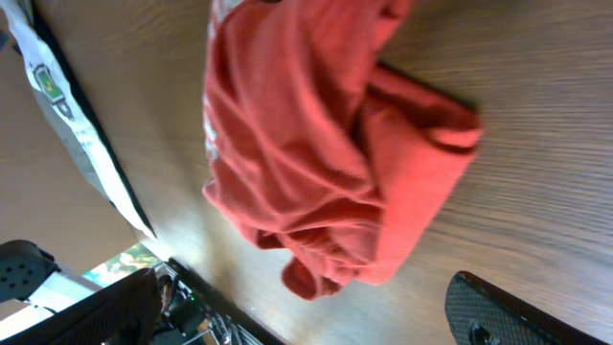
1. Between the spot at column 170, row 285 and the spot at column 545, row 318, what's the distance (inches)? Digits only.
33.3
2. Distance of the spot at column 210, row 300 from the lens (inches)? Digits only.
26.5
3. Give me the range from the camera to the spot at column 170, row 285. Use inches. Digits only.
30.5
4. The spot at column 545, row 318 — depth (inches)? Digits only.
2.5
